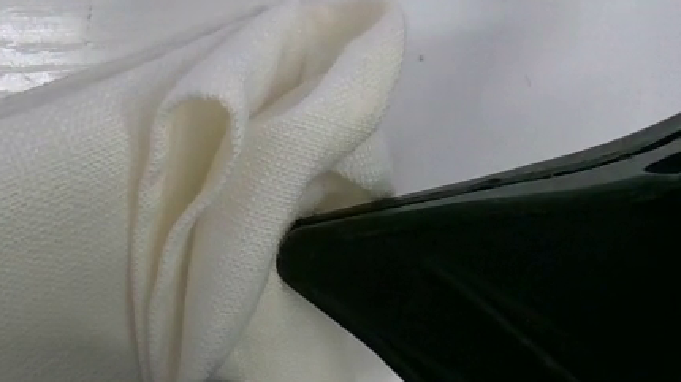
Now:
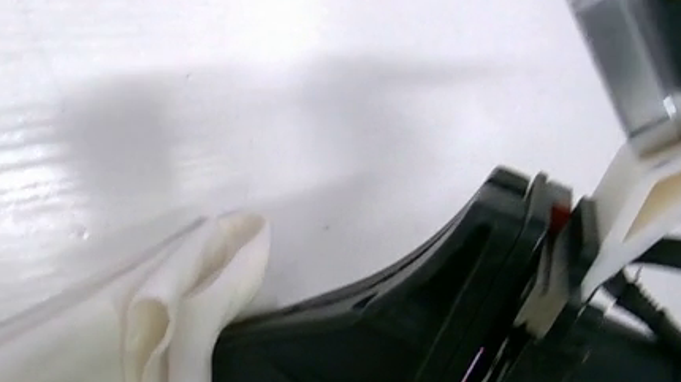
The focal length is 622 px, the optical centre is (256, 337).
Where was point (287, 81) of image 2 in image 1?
out of view
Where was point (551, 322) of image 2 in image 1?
moved
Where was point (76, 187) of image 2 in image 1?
out of view
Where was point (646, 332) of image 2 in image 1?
moved
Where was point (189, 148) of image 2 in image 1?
out of view
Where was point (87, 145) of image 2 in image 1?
out of view
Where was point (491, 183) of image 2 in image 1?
moved
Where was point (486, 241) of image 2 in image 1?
moved
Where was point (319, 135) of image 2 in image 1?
out of view
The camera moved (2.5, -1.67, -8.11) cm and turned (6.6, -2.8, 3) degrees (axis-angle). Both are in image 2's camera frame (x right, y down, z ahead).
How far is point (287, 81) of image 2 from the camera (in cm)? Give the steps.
Same point in image 1: out of view, so can't triangulate
Depth by eye: about 24.2 cm
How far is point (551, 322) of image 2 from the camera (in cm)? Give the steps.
Same point in image 1: it moved, so can't triangulate
Depth by eye: about 12.5 cm
